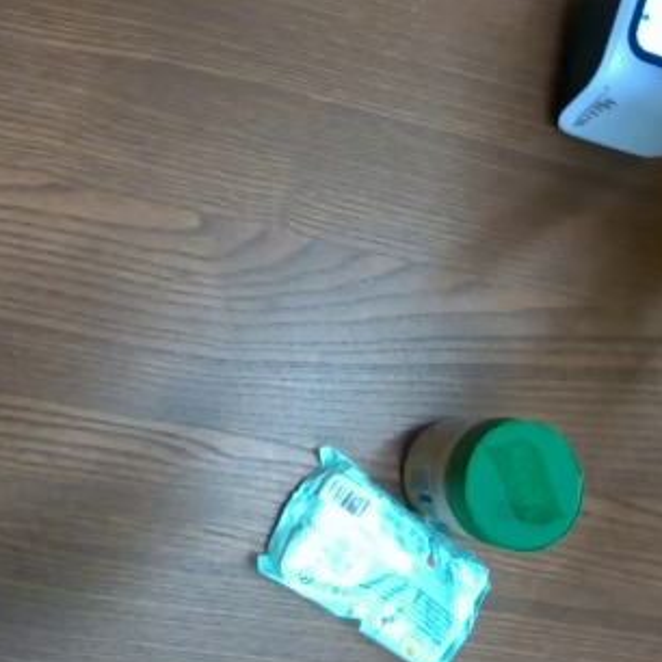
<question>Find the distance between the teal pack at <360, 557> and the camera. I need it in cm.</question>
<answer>about 38.4 cm</answer>
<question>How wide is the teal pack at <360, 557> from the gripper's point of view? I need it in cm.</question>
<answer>about 6.6 cm</answer>
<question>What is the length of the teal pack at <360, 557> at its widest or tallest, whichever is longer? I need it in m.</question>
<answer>about 0.120 m</answer>
